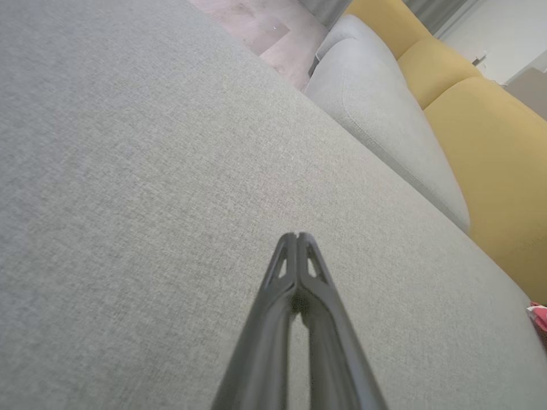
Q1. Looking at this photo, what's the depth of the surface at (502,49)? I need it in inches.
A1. approx. 69.4 in

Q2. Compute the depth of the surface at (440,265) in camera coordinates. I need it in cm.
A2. approx. 32.6 cm

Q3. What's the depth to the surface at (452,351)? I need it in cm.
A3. approx. 24.5 cm

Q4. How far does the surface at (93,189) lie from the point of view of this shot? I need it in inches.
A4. approx. 6.1 in

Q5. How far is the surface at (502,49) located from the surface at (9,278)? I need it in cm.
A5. approx. 259.1 cm

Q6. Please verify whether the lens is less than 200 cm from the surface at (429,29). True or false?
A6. false

